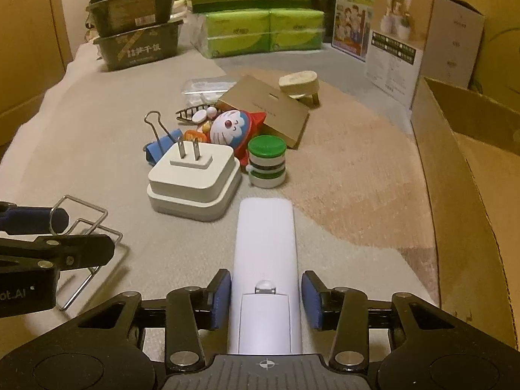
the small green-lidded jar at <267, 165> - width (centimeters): 2.8
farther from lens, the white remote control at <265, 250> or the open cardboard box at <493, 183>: open cardboard box
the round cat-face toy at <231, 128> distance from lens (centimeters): 22.1
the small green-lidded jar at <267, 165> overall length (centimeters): 4.3
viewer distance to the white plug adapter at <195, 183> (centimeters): 18.6
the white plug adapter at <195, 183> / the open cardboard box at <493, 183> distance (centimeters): 30.4
